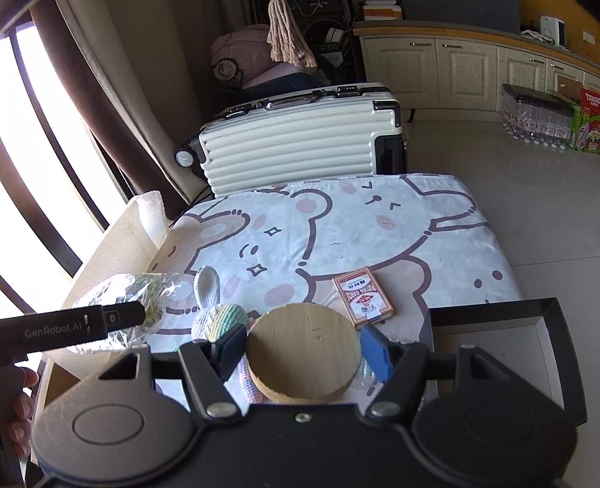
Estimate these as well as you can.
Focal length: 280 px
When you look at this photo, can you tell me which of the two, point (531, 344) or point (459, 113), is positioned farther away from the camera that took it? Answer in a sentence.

Comparing how far point (531, 344) and point (459, 113) are from the camera, the farther is point (459, 113).

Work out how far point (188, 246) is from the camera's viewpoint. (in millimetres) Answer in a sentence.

In this image, the depth of point (188, 246) is roughly 506 millimetres.

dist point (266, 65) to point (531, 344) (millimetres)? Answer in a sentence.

In the real scene, point (266, 65) and point (531, 344) are separated by 906 millimetres, point to point.

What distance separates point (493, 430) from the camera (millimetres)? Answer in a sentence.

The distance from the camera to point (493, 430) is 41 millimetres.

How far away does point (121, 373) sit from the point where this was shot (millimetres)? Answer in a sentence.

Point (121, 373) sits 67 millimetres from the camera.

